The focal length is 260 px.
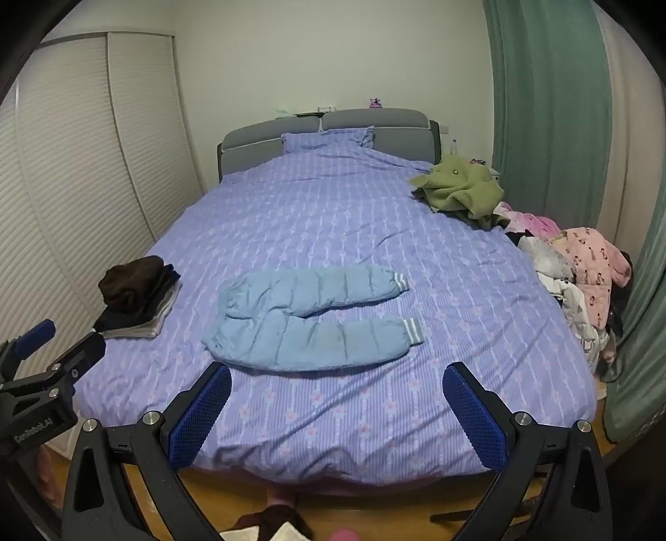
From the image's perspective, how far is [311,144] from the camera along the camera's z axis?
1.73m

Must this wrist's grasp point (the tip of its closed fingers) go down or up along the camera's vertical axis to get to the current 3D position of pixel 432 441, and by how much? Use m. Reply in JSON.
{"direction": "down", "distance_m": 0.262}

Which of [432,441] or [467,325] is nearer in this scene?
[432,441]

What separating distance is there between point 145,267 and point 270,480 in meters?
0.74

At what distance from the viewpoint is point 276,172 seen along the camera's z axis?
1.56m

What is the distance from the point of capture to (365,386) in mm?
502

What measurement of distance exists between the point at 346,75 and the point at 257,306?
215.4cm

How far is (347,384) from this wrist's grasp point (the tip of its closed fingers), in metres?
0.42

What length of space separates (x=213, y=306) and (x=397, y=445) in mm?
625

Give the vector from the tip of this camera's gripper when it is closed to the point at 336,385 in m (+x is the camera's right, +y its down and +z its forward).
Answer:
(-0.002, 0.177, 0.385)

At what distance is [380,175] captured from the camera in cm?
144.7

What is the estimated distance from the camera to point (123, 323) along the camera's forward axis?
2.031 ft

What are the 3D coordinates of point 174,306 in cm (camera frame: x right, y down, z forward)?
(-54.0, 7.2, 73.1)

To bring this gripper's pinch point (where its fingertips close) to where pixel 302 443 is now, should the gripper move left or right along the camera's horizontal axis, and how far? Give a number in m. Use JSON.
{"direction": "left", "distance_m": 0.067}

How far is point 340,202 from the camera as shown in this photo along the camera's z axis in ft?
3.74

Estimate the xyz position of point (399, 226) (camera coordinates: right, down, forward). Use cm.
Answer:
(24.1, -22.7, 94.3)

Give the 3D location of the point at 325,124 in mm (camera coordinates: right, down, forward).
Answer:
(-90, -1317, 1800)

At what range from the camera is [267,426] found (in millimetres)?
458

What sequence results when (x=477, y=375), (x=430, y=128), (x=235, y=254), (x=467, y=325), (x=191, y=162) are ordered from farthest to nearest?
(x=191, y=162) > (x=430, y=128) > (x=235, y=254) > (x=467, y=325) > (x=477, y=375)

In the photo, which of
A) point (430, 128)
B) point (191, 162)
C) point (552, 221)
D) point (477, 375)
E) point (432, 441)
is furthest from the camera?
point (191, 162)

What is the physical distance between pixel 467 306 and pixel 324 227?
1.974 ft

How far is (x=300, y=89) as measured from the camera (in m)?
1.77

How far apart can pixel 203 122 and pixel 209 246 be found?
1909mm

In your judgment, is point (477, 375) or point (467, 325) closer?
point (477, 375)

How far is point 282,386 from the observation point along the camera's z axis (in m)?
0.52

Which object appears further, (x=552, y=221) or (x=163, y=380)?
(x=552, y=221)

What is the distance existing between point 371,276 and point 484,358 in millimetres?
370
